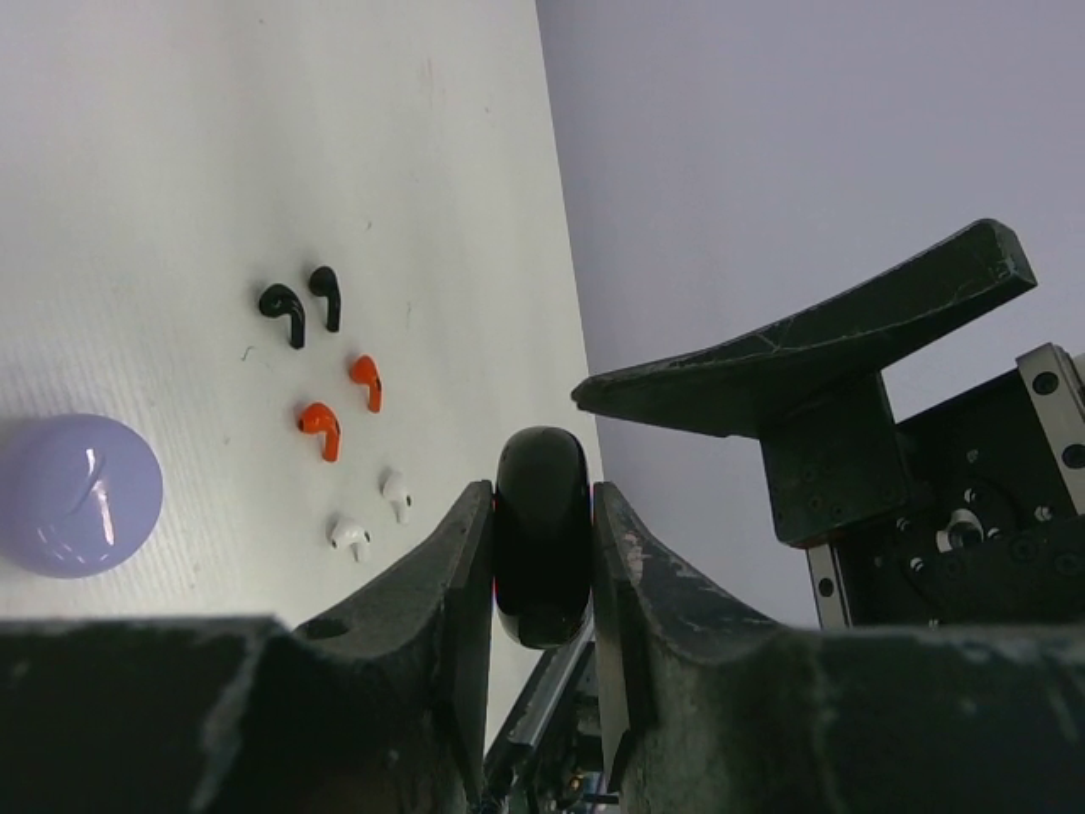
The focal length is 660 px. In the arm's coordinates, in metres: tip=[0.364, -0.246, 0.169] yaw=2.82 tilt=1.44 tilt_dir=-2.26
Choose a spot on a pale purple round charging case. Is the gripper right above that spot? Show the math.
Pale purple round charging case: at (80, 479)
Spot straight below the gripper: (107, 522)
Gap right in the picture: about -0.010 m
Gap up in the picture: about 0.011 m
Picture right, in the arm's axes = (cos(yaw), sin(yaw)) = (cos(2.82), sin(2.82)) = (-0.949, 0.316)
Picture up, in the arm's axes = (-sin(yaw), cos(yaw)) = (-0.316, -0.949)
Move = gap right * picture right + gap up * picture up = -0.010 * (-0.949, 0.316) + 0.011 * (-0.316, -0.949) = (0.006, -0.014) m
Target = tip + move = (0.364, -0.246) + (0.006, -0.014) = (0.370, -0.260) m
Length of the move = sqrt(0.006^2 + (-0.014)^2) = 0.015 m
Lined up (within 0.02 m)? 0.015 < 0.02, so yes
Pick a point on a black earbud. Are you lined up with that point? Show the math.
Black earbud: at (280, 301)
Spot straight below the gripper: (107, 522)
Gap right in the picture: about 0.067 m
Gap up in the picture: about 0.106 m
Picture right, in the arm's axes = (cos(yaw), sin(yaw)) = (cos(2.82), sin(2.82)) = (-0.949, 0.316)
Picture up, in the arm's axes = (-sin(yaw), cos(yaw)) = (-0.316, -0.949)
Move = gap right * picture right + gap up * picture up = 0.067 * (-0.949, 0.316) + 0.106 * (-0.316, -0.949) = (-0.097, -0.079) m
Target = tip + move = (0.364, -0.246) + (-0.097, -0.079) = (0.267, -0.325) m
Length of the move = sqrt((-0.097)^2 + (-0.079)^2) = 0.125 m
Lined up (within 0.02 m)? 0.125 >= 0.02, so no
